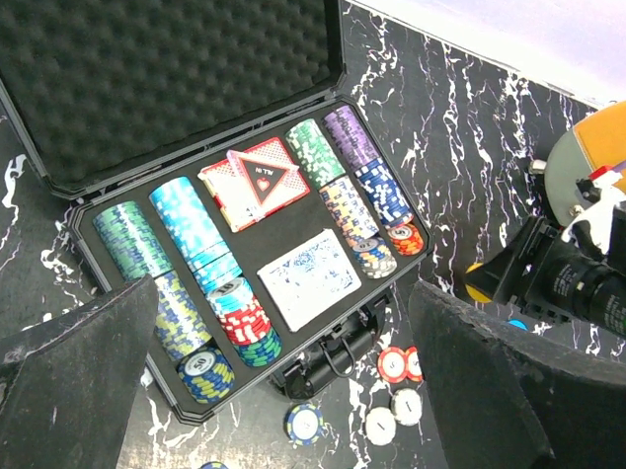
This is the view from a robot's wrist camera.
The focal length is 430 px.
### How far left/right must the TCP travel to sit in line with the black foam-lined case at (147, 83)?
0.119 metres to the left.

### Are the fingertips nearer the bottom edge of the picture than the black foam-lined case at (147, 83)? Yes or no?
Yes.

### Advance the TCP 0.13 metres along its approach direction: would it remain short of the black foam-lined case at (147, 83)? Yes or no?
Yes.

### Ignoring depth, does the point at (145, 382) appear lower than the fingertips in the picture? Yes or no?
Yes.

